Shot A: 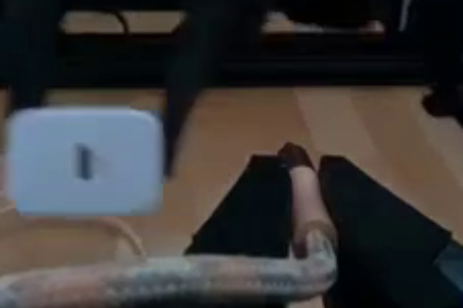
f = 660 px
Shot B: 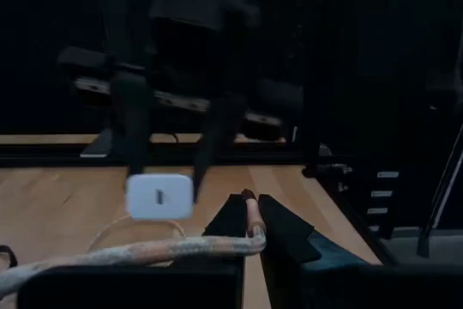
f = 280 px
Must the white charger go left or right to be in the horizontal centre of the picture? right
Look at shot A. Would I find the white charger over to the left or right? left
